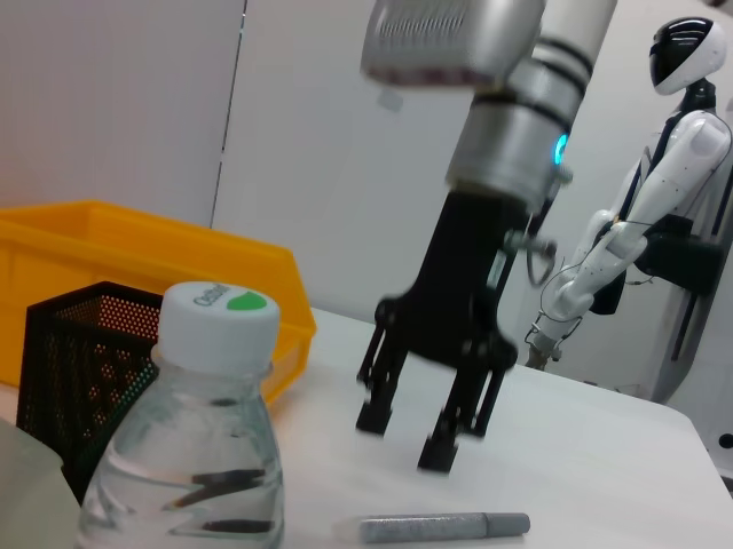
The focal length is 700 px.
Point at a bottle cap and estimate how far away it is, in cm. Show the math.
Position in the image: (218, 328)
Edges: (159, 321), (276, 336)
Size in pixels = sqrt((276 - 159)**2 + (336 - 321)**2) = 118 px
Physical size ~ 3.1 cm
Depth = focal length * physical size / size in pixels = 700 * 3.1 / 118 = 18.4 cm
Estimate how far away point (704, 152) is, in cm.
160.9
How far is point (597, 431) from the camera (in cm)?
61.7
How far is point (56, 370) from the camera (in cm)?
35.1
